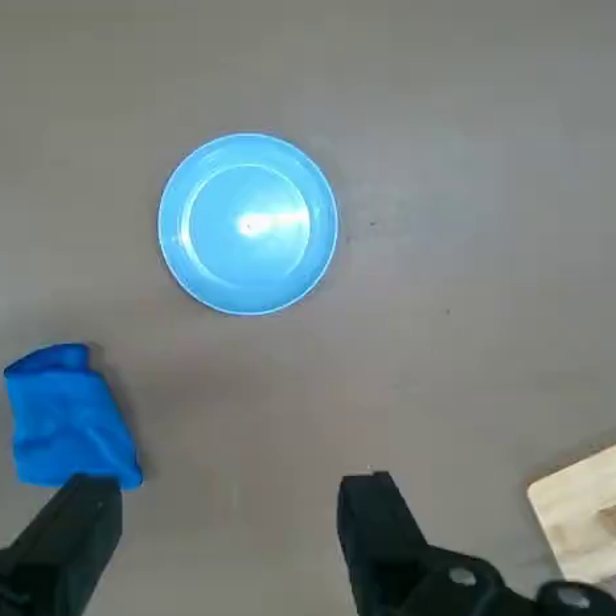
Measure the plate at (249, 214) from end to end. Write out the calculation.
Real size ≈ 19.7 cm
Edges: (248, 134), (248, 313)
Size in the image = 313 - 134 = 179 px
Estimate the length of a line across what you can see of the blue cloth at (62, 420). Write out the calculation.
Real size ≈ 11.9 cm
Edges: (15, 426), (119, 413)
Size in the image = √((119 - 15)² + (426 - 413)²) = 105 px
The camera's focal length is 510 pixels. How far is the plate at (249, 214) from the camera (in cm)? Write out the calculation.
Distance = focal length · real size / size in the image = 510 · 19.7 / 179 = 56.1 cm
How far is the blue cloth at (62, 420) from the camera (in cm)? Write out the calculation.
Distance = focal length · real size / size in the image = 510 · 11.9 / 105 = 57.8 cm
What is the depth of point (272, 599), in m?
0.655
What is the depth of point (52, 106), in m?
0.566
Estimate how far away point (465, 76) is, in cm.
56.1
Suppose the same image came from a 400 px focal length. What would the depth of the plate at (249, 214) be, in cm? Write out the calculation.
Distance = focal length · real size / size in the image = 400 · 19.7 / 179 = 44.0 cm
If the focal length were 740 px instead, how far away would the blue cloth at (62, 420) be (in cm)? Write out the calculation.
Distance = focal length · real size / size in the image = 740 · 11.9 / 105 = 83.9 cm
